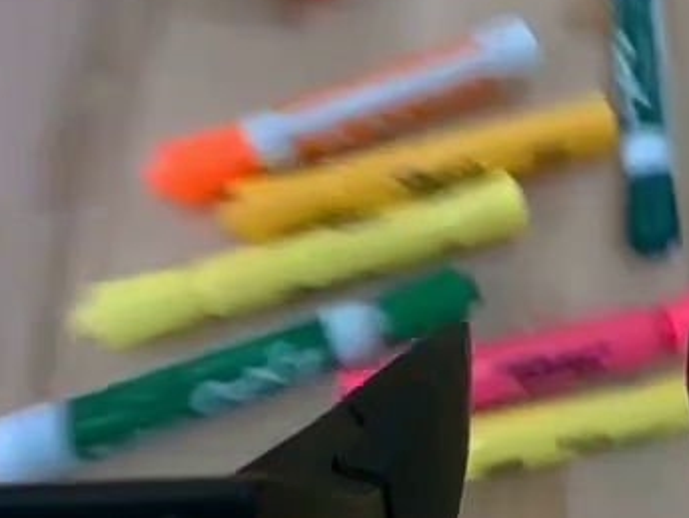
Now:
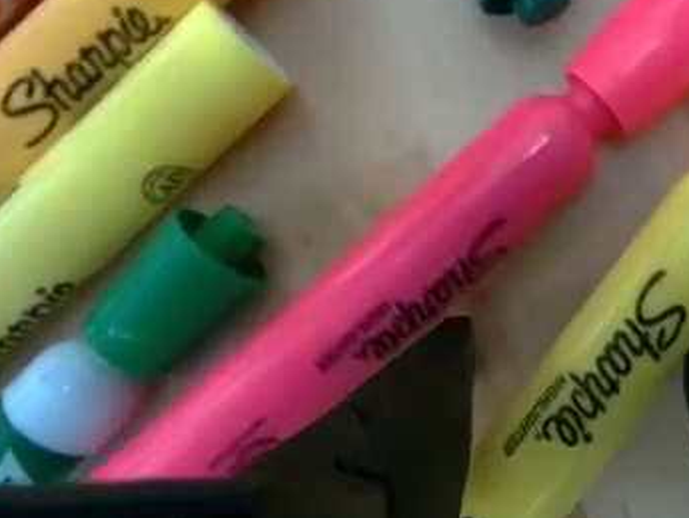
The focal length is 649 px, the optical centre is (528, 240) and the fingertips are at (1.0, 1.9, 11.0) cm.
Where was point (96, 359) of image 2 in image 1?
[376, 318]
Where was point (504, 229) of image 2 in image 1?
[607, 355]
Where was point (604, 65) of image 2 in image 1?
[680, 312]
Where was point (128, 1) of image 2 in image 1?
[476, 158]
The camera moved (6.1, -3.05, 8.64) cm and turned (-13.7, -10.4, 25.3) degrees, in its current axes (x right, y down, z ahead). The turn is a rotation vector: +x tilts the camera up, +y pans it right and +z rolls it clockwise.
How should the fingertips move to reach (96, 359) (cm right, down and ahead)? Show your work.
In image 1: (376, 318)
Lens distortion: small
Corrected for the turn = (376, 318) rotated by (13.7, 10.4, -25.3) degrees = (507, 197)
Disparity in x = 507 - 96 = 411 px
Pixels from centre = 507 - 528 = -21 px
Depth = (focal length × move right - pixels from centre × move ahead) / disparity = (649 × 6.1 - (-21) × 8.64) / 411 = (3958.9 - (-181.44)) / 411 = 4140.34 / 411 = 10.1 cm
Right of the camera = (x - centre x) × depth / focal length = (96 - 528) × 10.1 / 649 = -6.7 cm
Down from the camera = (y - centre y) × depth / focal length = (359 - 240) × 10.1 / 649 = 1.9 cm
From the fingertips = (right, down, depth) - fingertips = (-6.7, 1.9, 10.1) - (1.0, 1.9, 11.0) = (-7.7, 0.0, -0.9) cm
Between the fingers? no
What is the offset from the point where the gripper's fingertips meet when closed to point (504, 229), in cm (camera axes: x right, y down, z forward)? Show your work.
In image 1: (607, 355)
Lens distortion: small
Corrected for the turn = (607, 355) rotated by (13.7, 10.4, -25.3) degrees = (736, 132)
Disparity in x = 736 - 504 = 232 px
Pixels from centre = 736 - 528 = 208 px
Depth = (focal length × move right - pixels from centre × move ahead) / disparity = (649 × 6.1 - 208 × 8.64) / 232 = (3958.9 - 1797.12) / 232 = 2161.78 / 232 = 9.3 cm
Right of the camera = (x - centre x) × depth / focal length = (504 - 528) × 9.3 / 649 = -0.3 cm
Down from the camera = (y - centre y) × depth / focal length = (229 - 240) × 9.3 / 649 = -0.2 cm
From the fingertips = (right, down, depth) - fingertips = (-0.3, -0.2, 9.3) - (1.0, 1.9, 11.0) = (-1.3, -2.1, -1.7) cm
Between the fingers? no
